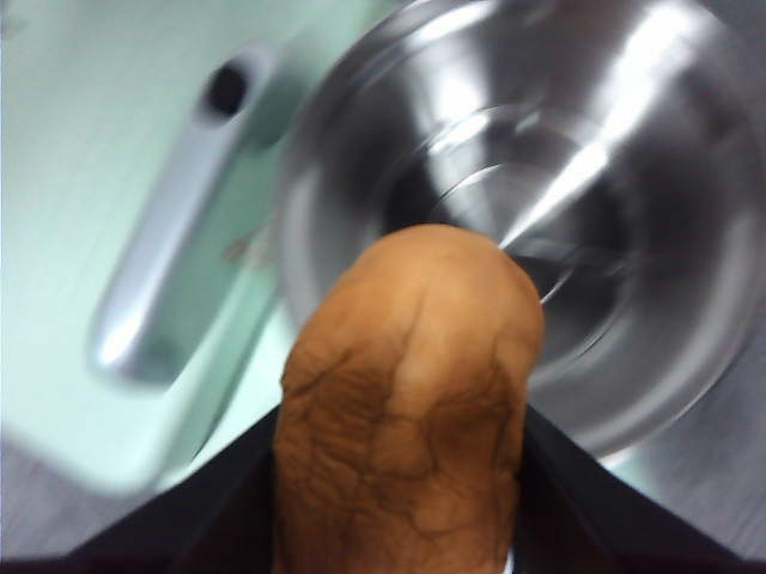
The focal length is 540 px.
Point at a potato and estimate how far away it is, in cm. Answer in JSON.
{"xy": [408, 407], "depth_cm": 8.3}
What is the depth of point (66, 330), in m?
0.24
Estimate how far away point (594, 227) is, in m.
0.21
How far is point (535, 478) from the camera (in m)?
0.09
